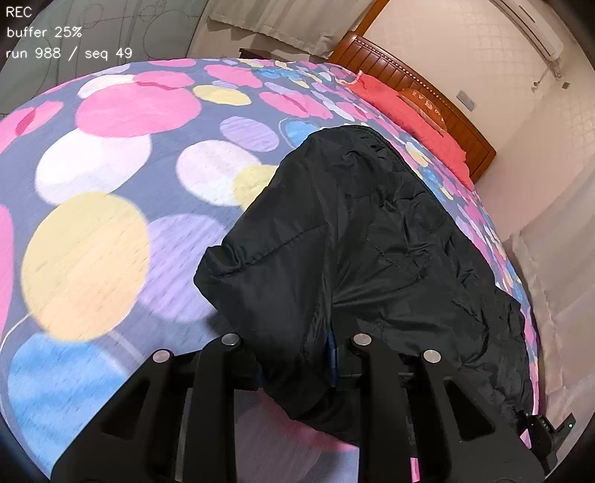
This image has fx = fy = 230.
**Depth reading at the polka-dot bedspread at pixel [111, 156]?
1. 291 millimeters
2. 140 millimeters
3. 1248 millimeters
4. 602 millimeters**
2

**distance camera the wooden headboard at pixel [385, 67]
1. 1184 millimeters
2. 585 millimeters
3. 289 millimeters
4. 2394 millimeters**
1

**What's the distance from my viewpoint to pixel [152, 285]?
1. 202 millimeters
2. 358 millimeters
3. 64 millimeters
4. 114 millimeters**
4

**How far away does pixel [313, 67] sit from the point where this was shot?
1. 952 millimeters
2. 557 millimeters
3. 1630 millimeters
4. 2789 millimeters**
1

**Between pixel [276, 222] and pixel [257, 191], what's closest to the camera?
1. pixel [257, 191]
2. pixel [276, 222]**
2

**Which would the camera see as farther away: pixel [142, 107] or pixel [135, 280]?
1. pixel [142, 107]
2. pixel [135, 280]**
1

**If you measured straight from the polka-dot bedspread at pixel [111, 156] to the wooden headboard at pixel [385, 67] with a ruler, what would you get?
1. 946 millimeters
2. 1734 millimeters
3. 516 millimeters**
2

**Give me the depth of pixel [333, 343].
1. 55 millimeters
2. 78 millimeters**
2

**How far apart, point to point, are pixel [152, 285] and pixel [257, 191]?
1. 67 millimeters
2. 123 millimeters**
2

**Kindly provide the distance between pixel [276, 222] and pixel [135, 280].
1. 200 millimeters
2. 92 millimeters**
2

